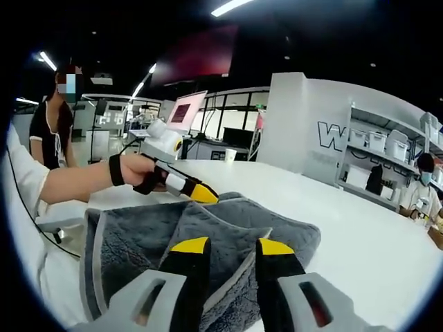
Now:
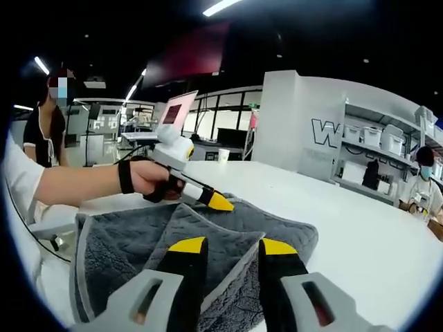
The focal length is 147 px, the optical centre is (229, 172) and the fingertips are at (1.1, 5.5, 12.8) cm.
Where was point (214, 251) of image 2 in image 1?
[226, 246]
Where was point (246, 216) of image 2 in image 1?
[253, 214]
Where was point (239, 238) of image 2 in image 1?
[248, 234]
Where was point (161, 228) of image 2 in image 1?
[173, 224]
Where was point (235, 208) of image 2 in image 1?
[242, 207]
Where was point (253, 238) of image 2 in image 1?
[261, 234]
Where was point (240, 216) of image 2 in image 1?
[248, 215]
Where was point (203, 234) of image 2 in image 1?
[212, 232]
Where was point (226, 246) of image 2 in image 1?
[236, 242]
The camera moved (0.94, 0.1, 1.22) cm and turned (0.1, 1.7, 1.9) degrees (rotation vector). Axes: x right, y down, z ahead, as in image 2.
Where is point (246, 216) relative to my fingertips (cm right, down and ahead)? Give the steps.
Same point in image 1: (253, 214)
Lens distortion: small
Corrected for the turn = (253, 214) rotated by (-0.1, -1.7, -1.9) degrees = (250, 213)
Disparity in x = 250 − 246 = 4 px, too small to triangulate
Depth ≈ 25.9 cm
Right of the camera ≈ 3.2 cm
Down from the camera ≈ 7.9 cm
From the fingertips = (right, down, depth) − fingertips = (3.2, 7.9, 25.9) − (1.1, 5.5, 12.8) = (2.1, 2.4, 13.1) cm
Between the fingers? no
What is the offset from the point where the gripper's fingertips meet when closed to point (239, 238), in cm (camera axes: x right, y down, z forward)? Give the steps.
Same point in image 1: (248, 234)
Lens distortion: small
Corrected for the turn = (248, 234) rotated by (-0.1, -1.7, -1.9) degrees = (246, 233)
Disparity in x = 246 − 239 = 7 px, too small to triangulate
Depth ≈ 17.5 cm
Right of the camera ≈ 1.3 cm
Down from the camera ≈ 8.4 cm
From the fingertips = (right, down, depth) − fingertips = (1.3, 8.4, 17.5) − (1.1, 5.5, 12.8) = (0.2, 2.9, 4.7) cm
Between the fingers? no
